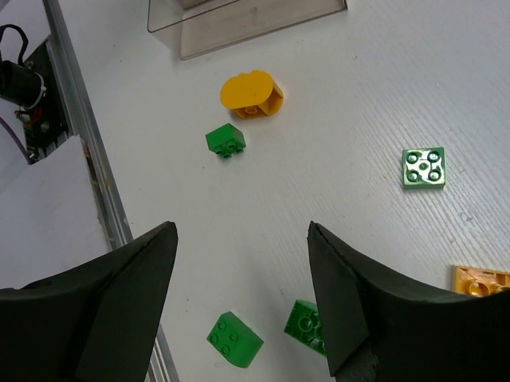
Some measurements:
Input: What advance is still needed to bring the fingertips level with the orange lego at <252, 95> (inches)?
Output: 8.2
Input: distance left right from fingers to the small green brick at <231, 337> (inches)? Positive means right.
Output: -0.7
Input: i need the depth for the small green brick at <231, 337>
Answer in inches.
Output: 12.0
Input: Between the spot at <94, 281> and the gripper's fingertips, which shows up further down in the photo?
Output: the spot at <94, 281>
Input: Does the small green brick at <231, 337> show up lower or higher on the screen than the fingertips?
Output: lower
